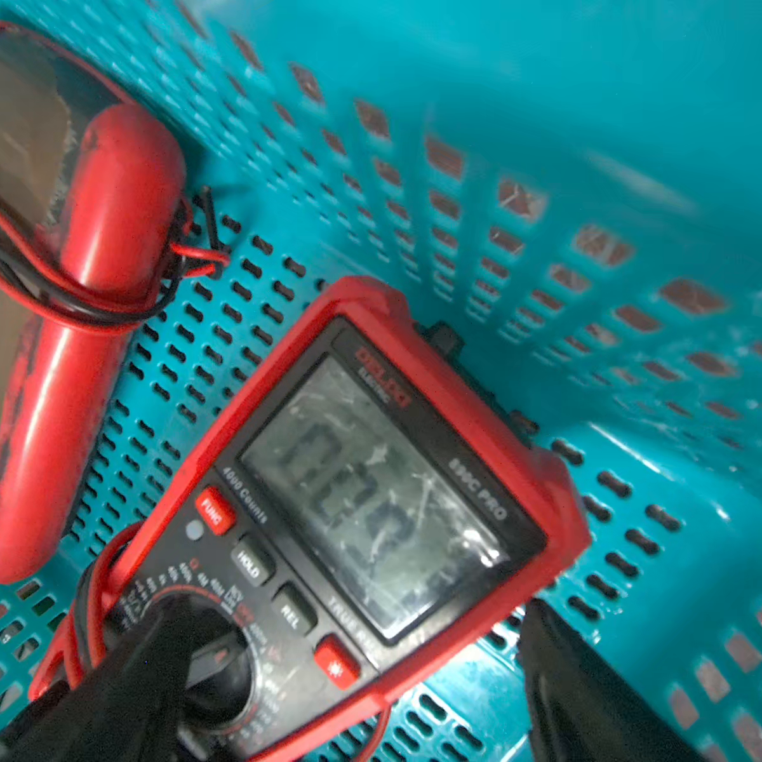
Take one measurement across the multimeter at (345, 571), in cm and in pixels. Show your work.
True size ≈ 7.5 cm
Edge pixels: (210, 429), (437, 668)
Apparent size = √((437 − 210)² + (668 − 429)²) = 330 px
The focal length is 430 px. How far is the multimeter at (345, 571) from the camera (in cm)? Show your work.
Depth = focal length × true size / apparent size = 430 × 7.5 / 330 = 9.8 cm
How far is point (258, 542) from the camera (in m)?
0.110
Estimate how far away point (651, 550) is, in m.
0.127
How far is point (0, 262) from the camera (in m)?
0.133
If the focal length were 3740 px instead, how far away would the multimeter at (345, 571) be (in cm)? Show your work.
Depth = focal length × true size / apparent size = 3740 × 7.5 / 330 = 85.0 cm
